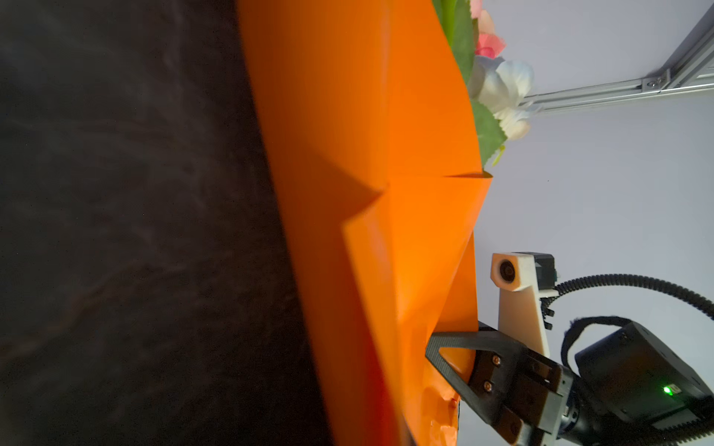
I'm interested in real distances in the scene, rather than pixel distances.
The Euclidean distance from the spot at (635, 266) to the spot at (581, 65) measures 41.4 centimeters.
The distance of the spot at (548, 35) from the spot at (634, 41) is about 15.5 centimeters.
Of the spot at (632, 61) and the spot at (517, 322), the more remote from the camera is the spot at (632, 61).
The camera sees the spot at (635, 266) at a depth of 53.7 centimeters.
